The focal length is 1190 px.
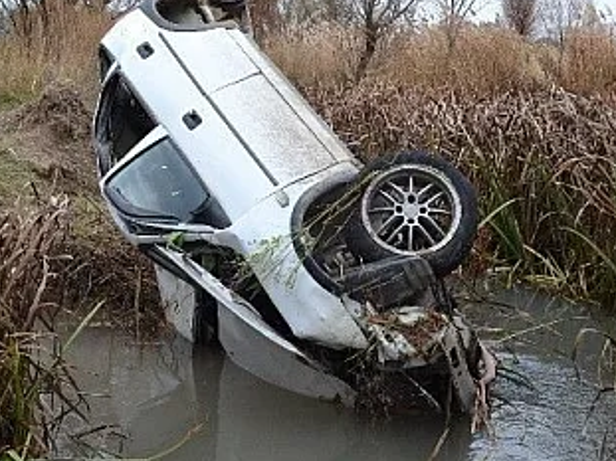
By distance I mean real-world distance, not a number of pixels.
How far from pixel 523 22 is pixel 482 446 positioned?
16.9 metres

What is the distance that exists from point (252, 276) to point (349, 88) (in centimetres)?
737

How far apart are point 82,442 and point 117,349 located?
6.07 ft

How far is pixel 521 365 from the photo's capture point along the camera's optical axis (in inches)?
249

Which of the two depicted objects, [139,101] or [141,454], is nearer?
[141,454]

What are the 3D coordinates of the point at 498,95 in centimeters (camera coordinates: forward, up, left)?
(1094, 124, -174)

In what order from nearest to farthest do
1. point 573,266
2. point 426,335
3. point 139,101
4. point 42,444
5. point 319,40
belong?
point 42,444, point 426,335, point 139,101, point 573,266, point 319,40

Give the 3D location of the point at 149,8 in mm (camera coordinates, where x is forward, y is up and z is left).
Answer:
(6703, 1255, 896)

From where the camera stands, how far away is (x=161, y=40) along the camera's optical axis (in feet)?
21.0

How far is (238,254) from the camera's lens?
5.52m

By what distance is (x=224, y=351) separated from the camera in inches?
243

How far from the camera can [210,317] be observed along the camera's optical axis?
20.4 feet

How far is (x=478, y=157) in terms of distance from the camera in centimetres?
862

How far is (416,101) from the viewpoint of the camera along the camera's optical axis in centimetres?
1051

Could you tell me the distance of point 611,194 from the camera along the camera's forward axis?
6.91 meters

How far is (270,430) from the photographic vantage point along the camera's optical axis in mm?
5393

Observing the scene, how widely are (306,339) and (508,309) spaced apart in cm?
237

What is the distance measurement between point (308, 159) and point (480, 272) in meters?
2.70

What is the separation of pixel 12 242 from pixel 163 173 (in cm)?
182

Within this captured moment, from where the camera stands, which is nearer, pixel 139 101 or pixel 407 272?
pixel 407 272

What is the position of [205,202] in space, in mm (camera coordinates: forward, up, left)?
(5758, 134, 498)

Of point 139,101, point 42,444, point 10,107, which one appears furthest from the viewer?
point 10,107
